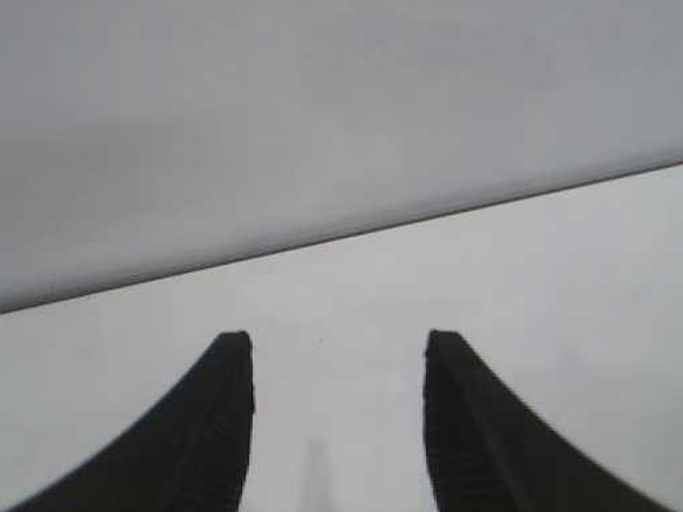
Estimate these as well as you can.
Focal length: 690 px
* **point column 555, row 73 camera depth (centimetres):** 28.3
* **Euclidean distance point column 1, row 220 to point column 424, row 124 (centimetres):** 17.0
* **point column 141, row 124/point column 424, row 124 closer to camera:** point column 141, row 124
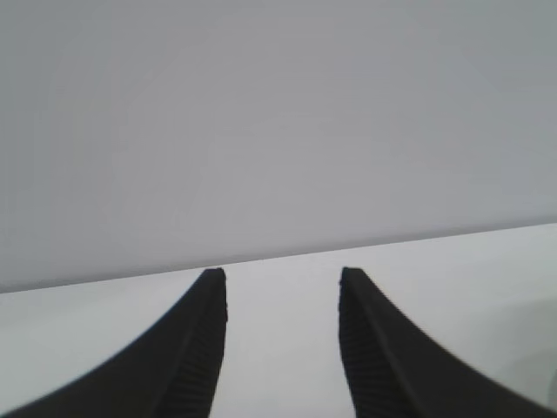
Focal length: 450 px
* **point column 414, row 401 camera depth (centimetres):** 6.5
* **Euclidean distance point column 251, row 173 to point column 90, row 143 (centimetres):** 13.9
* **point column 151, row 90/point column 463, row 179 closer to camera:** point column 151, row 90
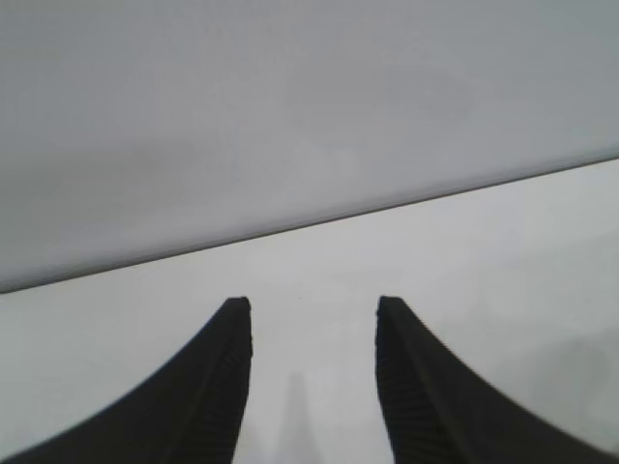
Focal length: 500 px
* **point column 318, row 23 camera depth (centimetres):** 21.0
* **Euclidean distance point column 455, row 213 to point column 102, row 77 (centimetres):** 22.1
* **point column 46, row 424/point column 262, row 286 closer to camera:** point column 46, row 424
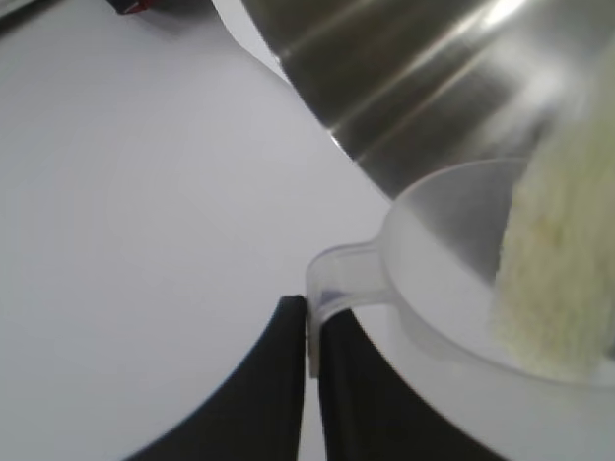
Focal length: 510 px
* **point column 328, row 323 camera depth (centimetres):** 10.6
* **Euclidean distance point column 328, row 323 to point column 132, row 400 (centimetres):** 35.2
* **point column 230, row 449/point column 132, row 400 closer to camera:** point column 230, row 449
